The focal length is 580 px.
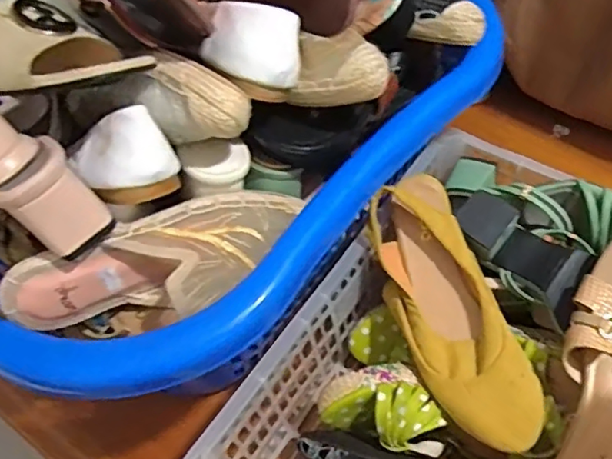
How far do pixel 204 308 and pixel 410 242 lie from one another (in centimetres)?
20.6

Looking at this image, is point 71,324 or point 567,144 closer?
point 71,324

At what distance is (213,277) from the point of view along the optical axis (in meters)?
0.463

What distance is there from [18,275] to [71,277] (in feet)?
0.106

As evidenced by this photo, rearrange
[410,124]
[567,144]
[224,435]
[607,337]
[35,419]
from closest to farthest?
[607,337]
[224,435]
[410,124]
[35,419]
[567,144]

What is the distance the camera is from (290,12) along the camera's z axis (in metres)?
0.460

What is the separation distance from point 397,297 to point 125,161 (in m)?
0.254

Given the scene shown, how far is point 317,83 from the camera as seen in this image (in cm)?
48.4

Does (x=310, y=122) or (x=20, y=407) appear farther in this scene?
(x=20, y=407)

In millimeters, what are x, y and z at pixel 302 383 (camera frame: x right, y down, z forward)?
(-1, 151, 574)

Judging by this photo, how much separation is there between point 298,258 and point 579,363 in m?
0.248

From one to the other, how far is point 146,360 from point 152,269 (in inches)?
3.27

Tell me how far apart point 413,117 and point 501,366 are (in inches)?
9.46

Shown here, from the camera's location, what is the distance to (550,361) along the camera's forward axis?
0.482m

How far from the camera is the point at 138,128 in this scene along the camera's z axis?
0.444 metres

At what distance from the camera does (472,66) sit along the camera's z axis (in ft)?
1.811

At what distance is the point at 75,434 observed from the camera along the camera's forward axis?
659mm

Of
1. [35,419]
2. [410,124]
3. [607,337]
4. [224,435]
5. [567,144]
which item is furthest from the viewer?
[567,144]

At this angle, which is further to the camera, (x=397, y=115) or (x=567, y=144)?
(x=567, y=144)

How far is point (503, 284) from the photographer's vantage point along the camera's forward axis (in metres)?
0.544

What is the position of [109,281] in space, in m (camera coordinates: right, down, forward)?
(-0.145, 0.040, 0.473)

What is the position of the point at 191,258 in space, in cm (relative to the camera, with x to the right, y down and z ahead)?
(-8.4, 2.2, 46.2)

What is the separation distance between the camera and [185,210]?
0.479 meters
